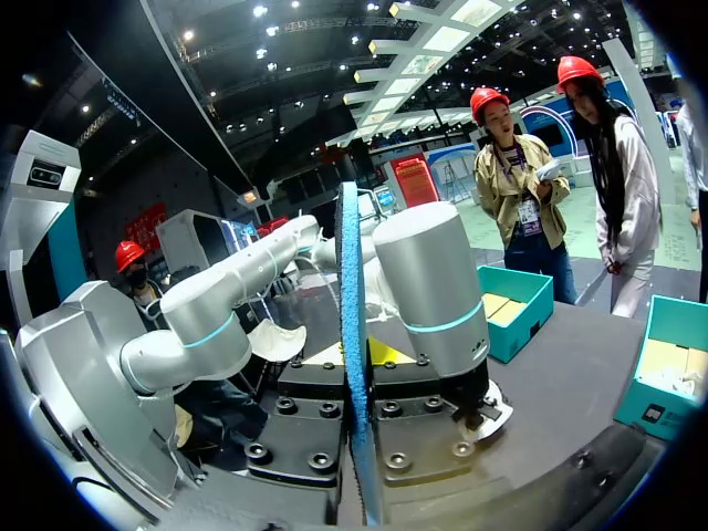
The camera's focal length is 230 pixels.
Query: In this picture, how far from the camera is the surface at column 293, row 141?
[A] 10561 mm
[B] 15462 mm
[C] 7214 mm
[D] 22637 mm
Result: [C] 7214 mm
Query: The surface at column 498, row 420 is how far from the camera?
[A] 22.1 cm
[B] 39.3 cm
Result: [A] 22.1 cm
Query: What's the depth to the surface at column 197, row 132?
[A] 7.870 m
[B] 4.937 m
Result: [B] 4.937 m
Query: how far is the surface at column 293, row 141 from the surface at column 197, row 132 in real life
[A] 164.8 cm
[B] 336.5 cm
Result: [B] 336.5 cm
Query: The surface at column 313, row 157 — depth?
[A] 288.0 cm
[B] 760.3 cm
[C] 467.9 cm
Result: [B] 760.3 cm
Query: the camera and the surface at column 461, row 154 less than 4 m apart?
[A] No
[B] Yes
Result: [A] No
